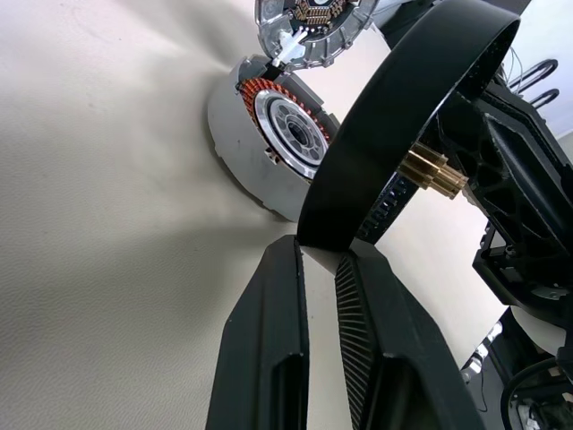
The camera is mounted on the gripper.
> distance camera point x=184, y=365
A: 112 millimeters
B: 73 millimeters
A
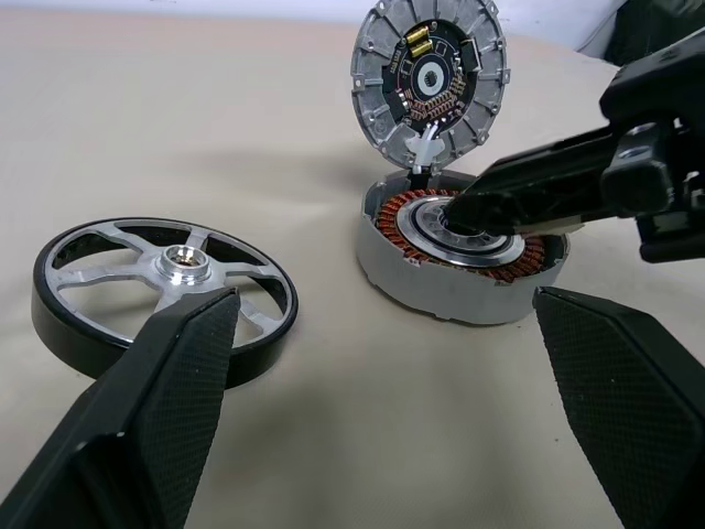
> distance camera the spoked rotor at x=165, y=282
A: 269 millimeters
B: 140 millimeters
B
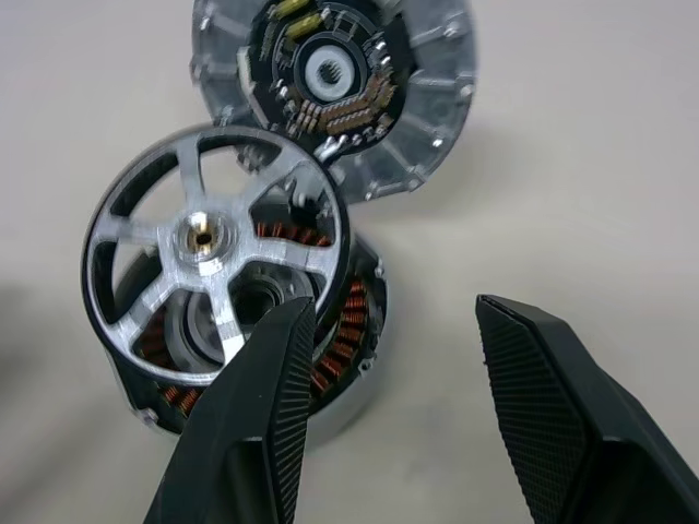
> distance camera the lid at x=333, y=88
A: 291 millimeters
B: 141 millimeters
B
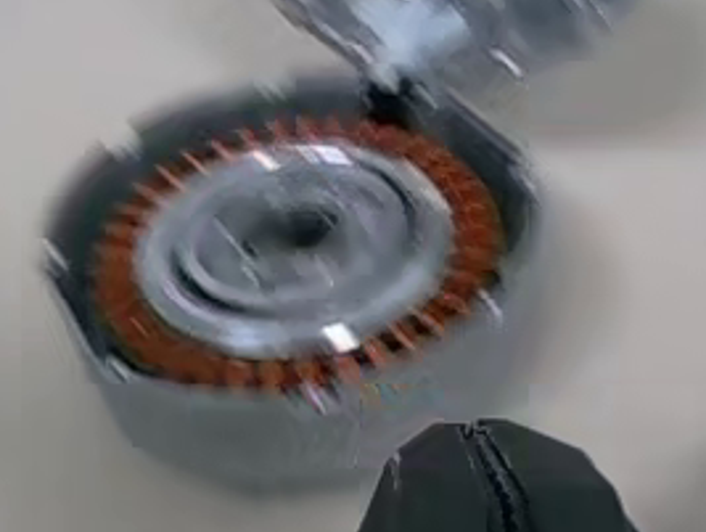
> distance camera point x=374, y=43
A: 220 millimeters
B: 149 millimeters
A
